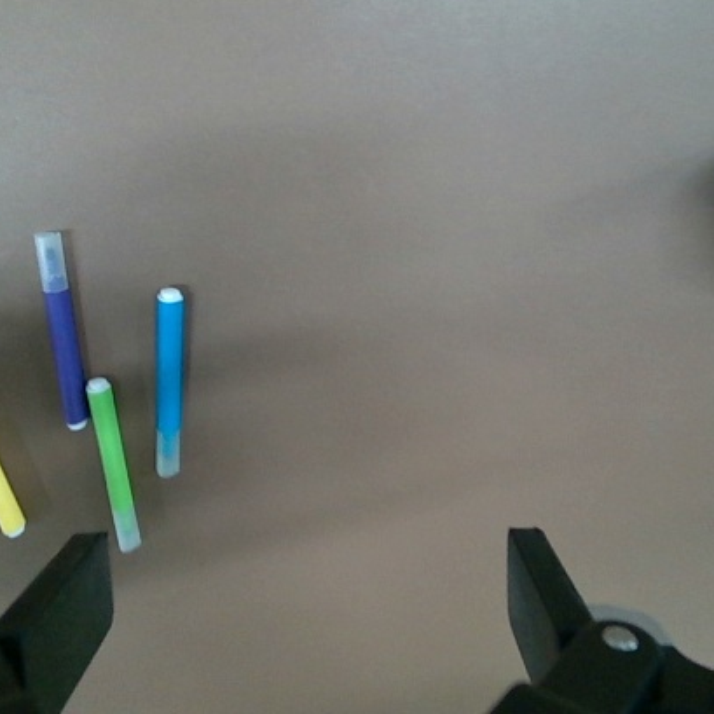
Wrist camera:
Operator: If you kept only the pixel columns with index above width / 2, would the blue marker at column 170, row 299 still be visible?
Robot: no
Operator: Swiping the blue marker at column 170, row 299 away from the gripper: right or left, from the camera's view?
Robot: left
